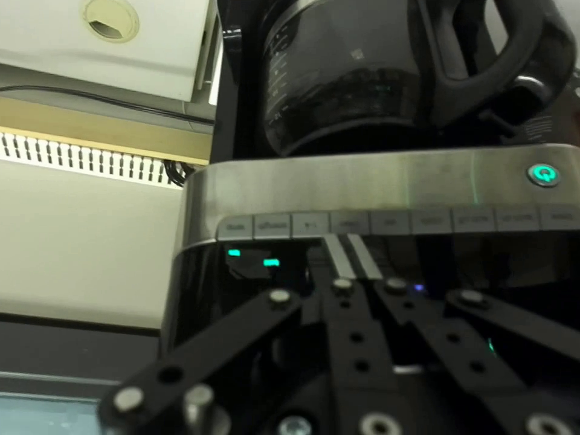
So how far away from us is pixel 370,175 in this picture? ~191mm.
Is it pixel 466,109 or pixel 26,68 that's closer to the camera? Pixel 466,109.
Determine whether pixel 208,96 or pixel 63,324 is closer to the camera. Pixel 63,324.
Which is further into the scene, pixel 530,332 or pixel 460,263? Pixel 460,263.
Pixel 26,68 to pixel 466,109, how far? ~609mm.
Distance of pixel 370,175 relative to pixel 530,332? ~94mm.
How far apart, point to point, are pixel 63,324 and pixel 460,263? ~427mm.
